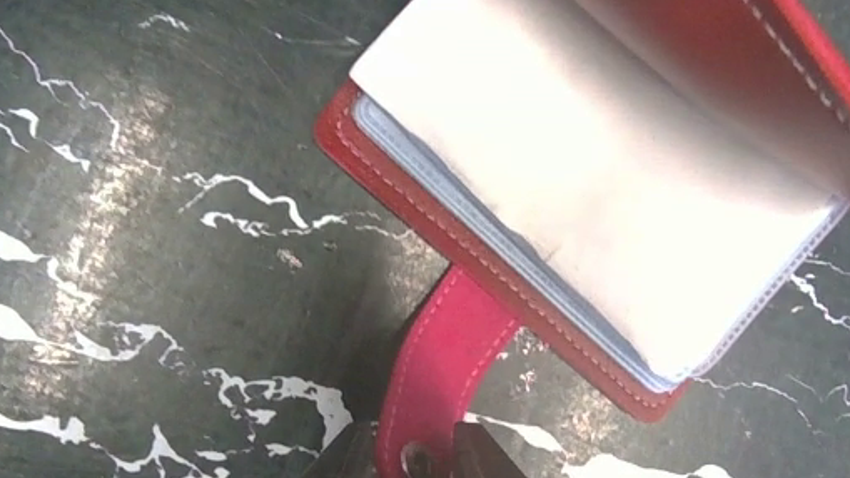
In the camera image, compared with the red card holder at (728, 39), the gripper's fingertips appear lower.
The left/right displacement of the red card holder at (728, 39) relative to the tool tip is 45 millimetres right.
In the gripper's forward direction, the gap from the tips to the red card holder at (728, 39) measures 13 millimetres.
